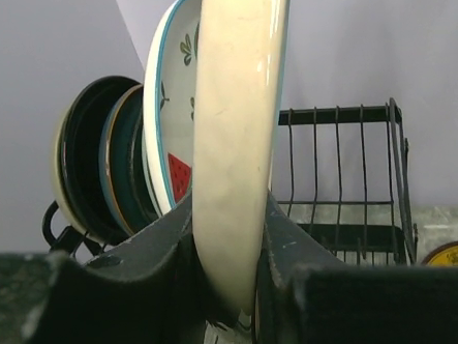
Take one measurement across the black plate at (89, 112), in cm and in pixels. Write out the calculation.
Actual size ≈ 12.1 cm
Edge pixels: (91, 231), (102, 78)
Size in pixels = √((102 - 91)² + (231 - 78)²) = 153 px
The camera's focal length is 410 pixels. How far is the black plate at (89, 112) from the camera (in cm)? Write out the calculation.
Depth = focal length × actual size / size in pixels = 410 × 12.1 / 153 = 32.4 cm
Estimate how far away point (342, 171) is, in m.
0.630
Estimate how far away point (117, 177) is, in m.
0.285
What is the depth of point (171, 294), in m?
0.074
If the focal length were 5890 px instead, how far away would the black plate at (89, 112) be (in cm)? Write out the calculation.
Depth = focal length × actual size / size in pixels = 5890 × 12.1 / 153 = 465.8 cm
